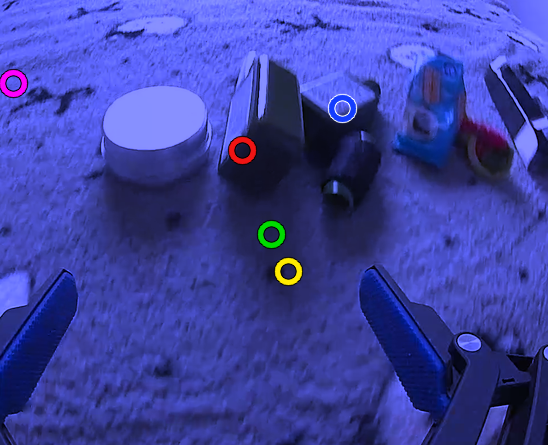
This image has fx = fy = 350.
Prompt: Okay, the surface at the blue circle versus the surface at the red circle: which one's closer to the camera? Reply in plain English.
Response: The surface at the red circle is the nearer one.

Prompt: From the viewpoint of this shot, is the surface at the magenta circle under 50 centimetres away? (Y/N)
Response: Y

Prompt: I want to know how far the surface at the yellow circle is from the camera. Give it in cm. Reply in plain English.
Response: Its depth is about 17 centimetres.

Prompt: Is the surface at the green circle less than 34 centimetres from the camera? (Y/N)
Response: Y

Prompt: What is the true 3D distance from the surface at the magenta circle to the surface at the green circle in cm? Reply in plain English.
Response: About 31 centimetres, straight-line.

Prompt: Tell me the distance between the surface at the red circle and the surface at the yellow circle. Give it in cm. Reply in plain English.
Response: The distance is about 6 centimetres.

